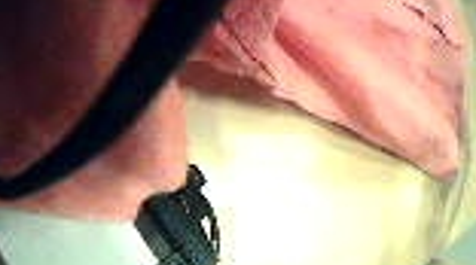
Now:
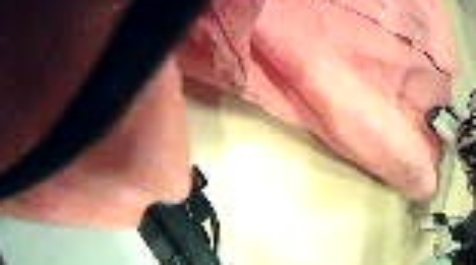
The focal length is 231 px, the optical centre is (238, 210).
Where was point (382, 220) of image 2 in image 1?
[402, 206]
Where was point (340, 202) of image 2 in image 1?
[354, 183]
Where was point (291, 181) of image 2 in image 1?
[299, 154]
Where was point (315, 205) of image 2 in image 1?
[327, 185]
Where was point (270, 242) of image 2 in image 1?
[275, 226]
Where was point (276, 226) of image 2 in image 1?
[282, 207]
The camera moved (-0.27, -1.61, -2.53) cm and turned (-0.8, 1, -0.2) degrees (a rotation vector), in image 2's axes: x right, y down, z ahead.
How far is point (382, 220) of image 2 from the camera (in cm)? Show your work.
Match in image 1: (402, 206)
Lens distortion: too large to triangulate
Depth ≈ 23.5 cm
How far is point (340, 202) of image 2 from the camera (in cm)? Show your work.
Match in image 1: (354, 183)
Lens distortion: too large to triangulate
Depth ≈ 19.5 cm
